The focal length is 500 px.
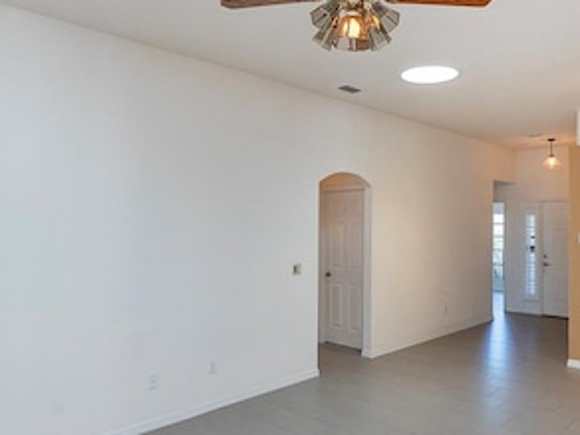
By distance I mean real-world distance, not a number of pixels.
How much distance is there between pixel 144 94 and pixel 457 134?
511cm

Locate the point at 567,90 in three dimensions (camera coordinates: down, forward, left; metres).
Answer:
(-1.32, 4.92, -2.88)

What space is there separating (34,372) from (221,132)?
2353mm

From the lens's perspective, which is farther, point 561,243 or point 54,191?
point 561,243

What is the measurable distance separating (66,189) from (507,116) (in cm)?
518

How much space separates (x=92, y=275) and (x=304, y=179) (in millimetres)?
2349

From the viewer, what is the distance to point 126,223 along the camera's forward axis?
13.0 ft

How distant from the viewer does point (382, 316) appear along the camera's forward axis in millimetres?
6323

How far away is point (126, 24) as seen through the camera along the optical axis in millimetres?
3642

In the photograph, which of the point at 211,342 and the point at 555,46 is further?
the point at 211,342

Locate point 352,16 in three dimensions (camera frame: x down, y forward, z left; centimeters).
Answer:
(-96, 232, -31)

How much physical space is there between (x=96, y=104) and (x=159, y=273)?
1395mm

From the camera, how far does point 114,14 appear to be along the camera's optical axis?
3473 mm

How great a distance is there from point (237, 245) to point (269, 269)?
47cm

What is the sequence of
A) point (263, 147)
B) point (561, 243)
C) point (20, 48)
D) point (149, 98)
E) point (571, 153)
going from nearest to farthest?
1. point (20, 48)
2. point (149, 98)
3. point (263, 147)
4. point (571, 153)
5. point (561, 243)

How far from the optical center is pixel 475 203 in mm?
7911

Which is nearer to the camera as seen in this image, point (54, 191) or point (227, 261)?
point (54, 191)

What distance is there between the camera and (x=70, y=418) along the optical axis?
3700 mm

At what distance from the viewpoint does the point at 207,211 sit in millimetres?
4457

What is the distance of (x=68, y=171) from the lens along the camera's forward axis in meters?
3.67

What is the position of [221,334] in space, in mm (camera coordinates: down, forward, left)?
(1046, 4578, 594)

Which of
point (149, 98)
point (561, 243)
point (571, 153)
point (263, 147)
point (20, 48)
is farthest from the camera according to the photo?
point (561, 243)

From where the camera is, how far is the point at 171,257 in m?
4.23
